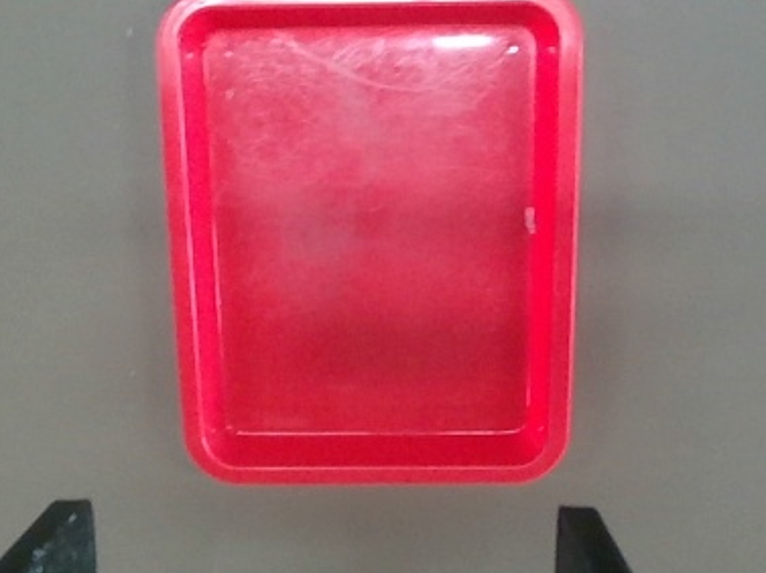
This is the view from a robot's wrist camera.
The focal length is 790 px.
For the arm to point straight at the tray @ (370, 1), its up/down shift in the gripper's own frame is 16.8 centimetres up.
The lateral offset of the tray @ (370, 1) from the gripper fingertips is 0.5 centimetres right.
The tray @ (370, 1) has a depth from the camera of 49.3 centimetres.
